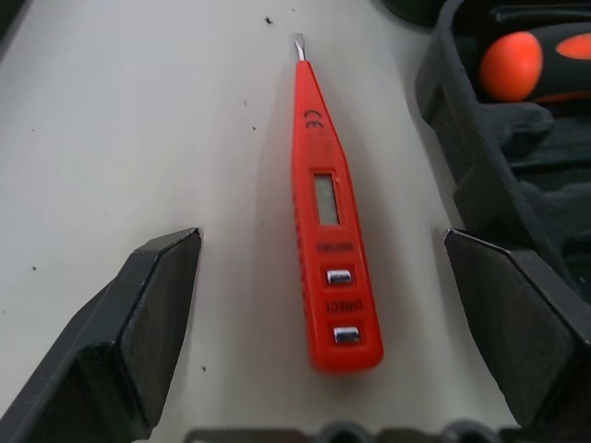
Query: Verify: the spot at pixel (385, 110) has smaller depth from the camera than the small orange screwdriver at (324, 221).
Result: No.
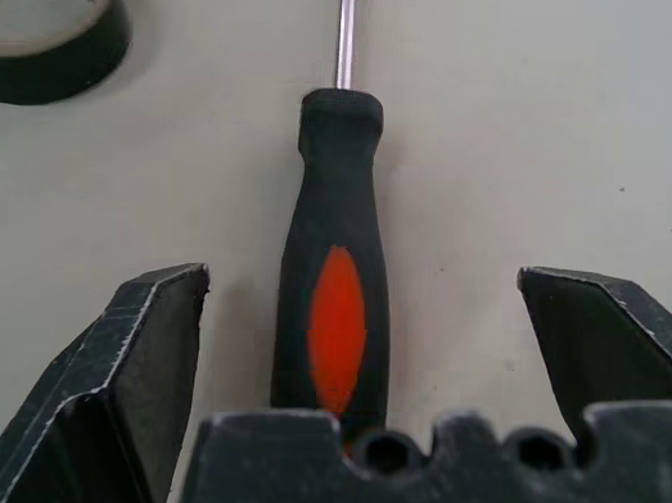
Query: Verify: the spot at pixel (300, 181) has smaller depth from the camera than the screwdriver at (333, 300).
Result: No.
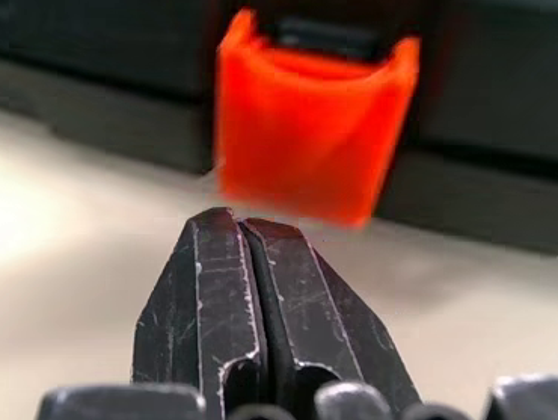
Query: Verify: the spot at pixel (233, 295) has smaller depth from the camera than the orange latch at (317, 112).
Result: Yes.
